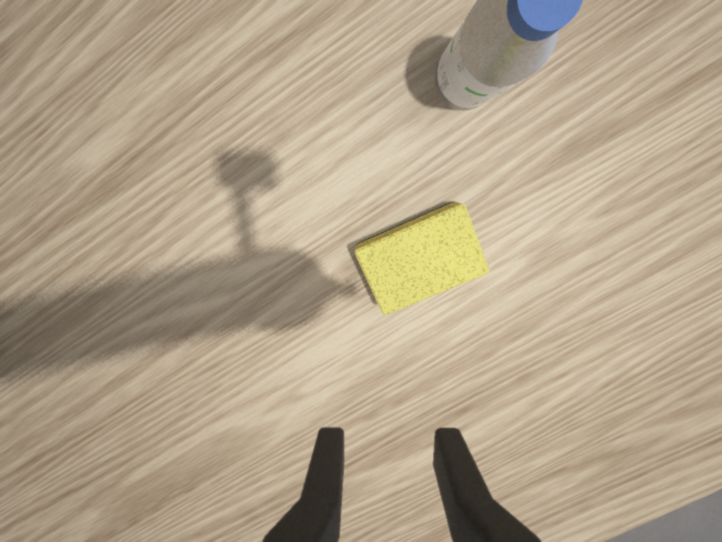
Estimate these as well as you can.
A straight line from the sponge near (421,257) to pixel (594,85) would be 20.3 cm long.
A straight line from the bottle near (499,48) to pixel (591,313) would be 27.3 cm long.
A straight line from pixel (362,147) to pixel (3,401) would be 46.1 cm long.
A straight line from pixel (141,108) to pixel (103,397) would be 29.5 cm long.
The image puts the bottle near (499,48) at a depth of 19.6 cm.
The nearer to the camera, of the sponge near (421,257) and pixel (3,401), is the sponge near (421,257).
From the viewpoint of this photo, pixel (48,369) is 38.2 cm away.
